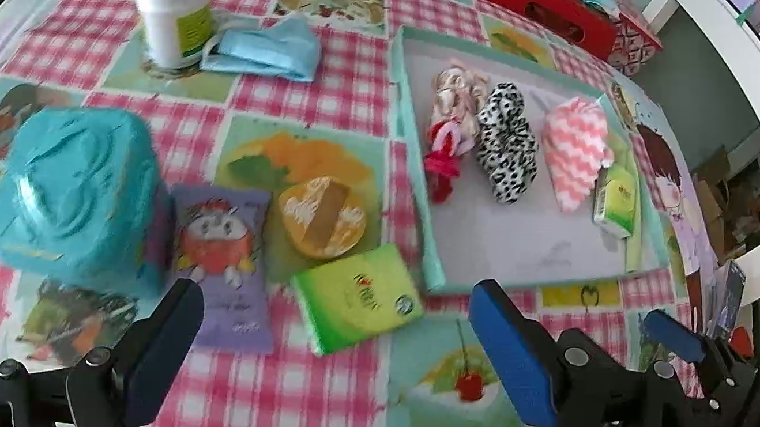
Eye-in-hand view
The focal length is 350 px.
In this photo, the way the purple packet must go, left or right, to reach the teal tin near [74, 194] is left.
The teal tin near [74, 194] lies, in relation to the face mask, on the left side of it in the image.
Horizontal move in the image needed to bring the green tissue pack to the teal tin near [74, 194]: left.
